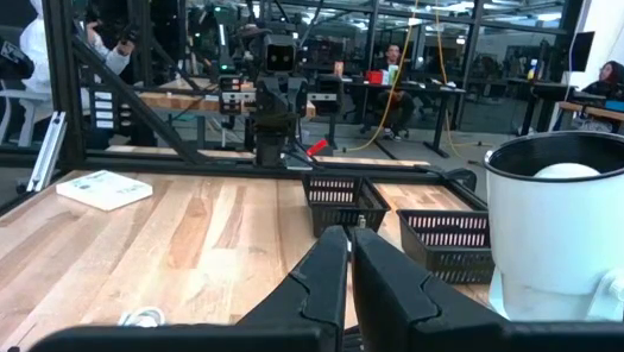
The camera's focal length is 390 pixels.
Depth to the point at 162,94, please. (in centimeters) Roughly is fine.
171 cm

Which is further into the scene, the point at 575,157 or the point at 533,46?
the point at 533,46

what is distance between the point at 575,157 and the point at 315,200
(in centimeters) Roughly is fine.
40 cm

Tell me how far into the scene the point at 315,200 sits, measured from the camera. (in centimeters) Roughly is fine.
65 cm

Does the point at 1,184 lie beyond 100 cm of the camera?
no

Give the depth of the point at 421,114 relative to the camera. (in centimeters) Roughly is fine.
470 cm

What's the as-the-crow-flies distance from the point at 96,194 to the point at 533,46? (in centimeters) Roughly is fine.
503 cm

Please tell me the depth of the point at 96,194 as seen from the camera. (in centimeters) Roughly is fine.
60 cm

